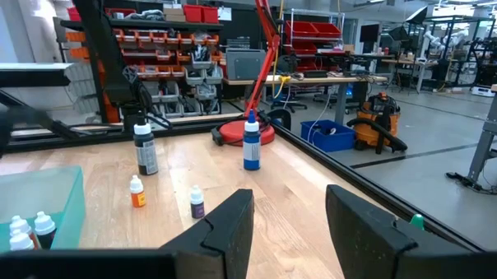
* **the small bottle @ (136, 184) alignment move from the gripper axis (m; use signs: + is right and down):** (-0.205, 0.135)
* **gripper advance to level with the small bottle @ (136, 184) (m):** 0.259
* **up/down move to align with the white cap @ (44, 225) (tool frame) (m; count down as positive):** 0.135
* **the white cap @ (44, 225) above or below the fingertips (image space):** below
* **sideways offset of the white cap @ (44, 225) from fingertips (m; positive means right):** -0.267
